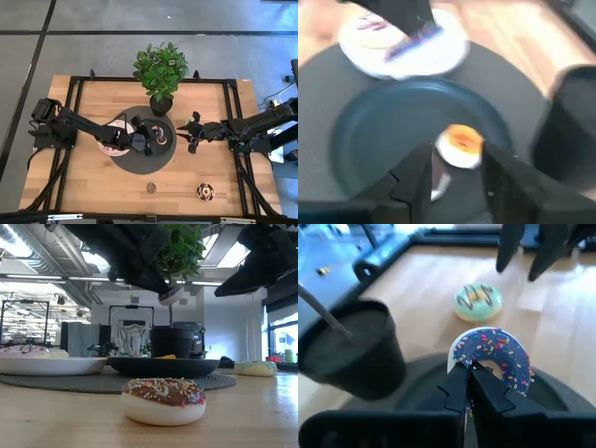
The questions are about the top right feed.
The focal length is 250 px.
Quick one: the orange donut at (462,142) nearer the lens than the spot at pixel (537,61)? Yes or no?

yes

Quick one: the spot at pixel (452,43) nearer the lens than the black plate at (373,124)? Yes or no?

no

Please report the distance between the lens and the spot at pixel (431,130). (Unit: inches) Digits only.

12

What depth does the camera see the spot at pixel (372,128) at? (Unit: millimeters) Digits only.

281

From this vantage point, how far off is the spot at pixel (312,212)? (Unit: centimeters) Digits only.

3

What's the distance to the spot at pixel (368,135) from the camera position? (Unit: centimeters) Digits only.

27

